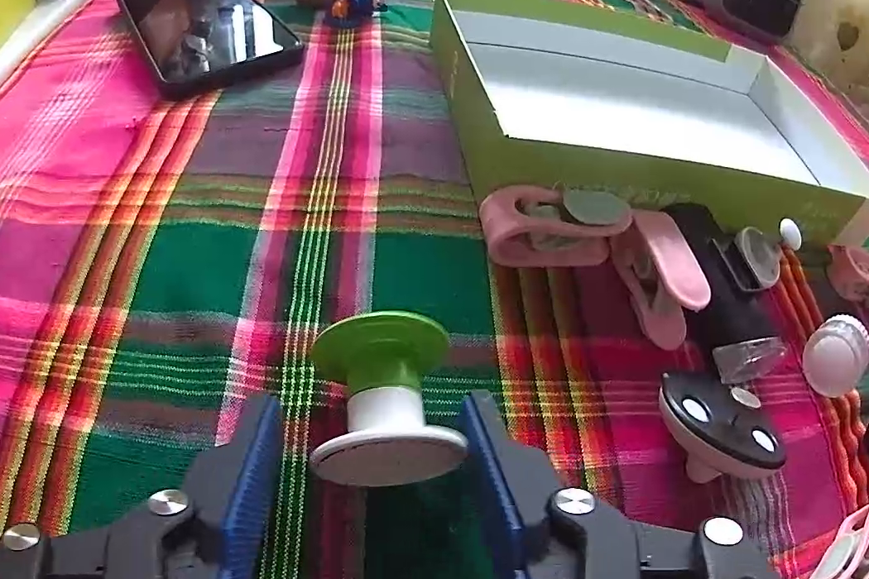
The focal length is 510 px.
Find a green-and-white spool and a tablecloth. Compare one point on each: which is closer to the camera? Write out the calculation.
Green-and-white spool: at (386, 399), depth ≈ 10.5 cm
Tablecloth: at (136, 223), depth ≈ 16.7 cm
Comparison: 10.5 < 16.7
Answer: green-and-white spool
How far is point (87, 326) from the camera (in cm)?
14.0
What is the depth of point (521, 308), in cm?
15.2
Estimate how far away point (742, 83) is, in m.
0.265
